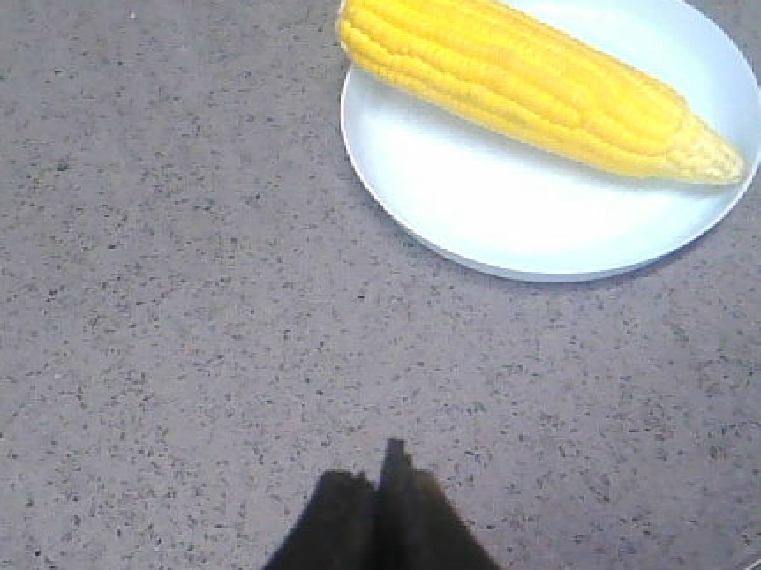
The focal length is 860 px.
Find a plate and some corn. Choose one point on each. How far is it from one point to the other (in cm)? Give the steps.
Plate: pixel (511, 209), depth ≈ 37.3 cm
Corn: pixel (433, 36), depth ≈ 35.7 cm
Gap across the image ≈ 7.7 cm
Depth gap = 37.3 − 35.7 = 1.6 cm
Distance = √(gap across the image² + depth gap²) = √(7.7² + 1.6²) = 7.9 cm
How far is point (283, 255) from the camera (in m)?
0.372
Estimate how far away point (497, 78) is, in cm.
35.4
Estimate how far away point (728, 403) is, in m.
0.328
